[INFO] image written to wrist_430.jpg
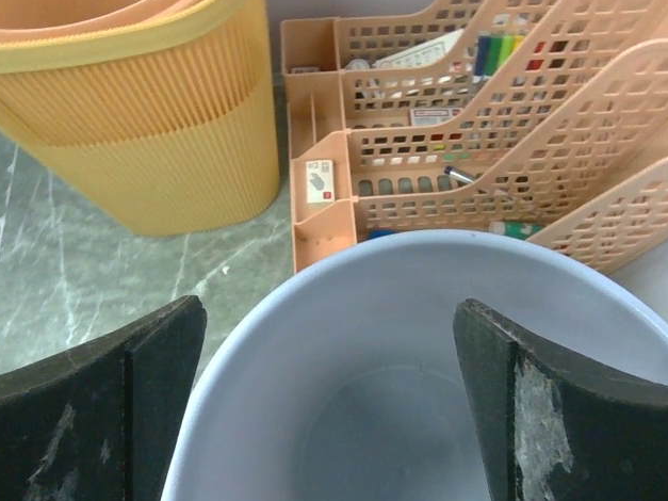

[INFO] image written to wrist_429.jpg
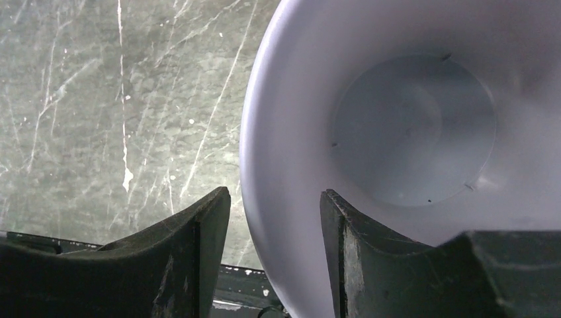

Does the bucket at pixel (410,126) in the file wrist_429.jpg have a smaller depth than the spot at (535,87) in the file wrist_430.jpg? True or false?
true
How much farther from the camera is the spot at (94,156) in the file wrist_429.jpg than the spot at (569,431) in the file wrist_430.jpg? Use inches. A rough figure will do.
16 in
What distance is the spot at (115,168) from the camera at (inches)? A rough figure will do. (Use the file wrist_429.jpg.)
18 in
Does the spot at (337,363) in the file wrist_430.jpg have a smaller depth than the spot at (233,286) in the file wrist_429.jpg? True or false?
true
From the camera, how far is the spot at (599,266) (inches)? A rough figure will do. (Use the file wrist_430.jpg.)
17 in
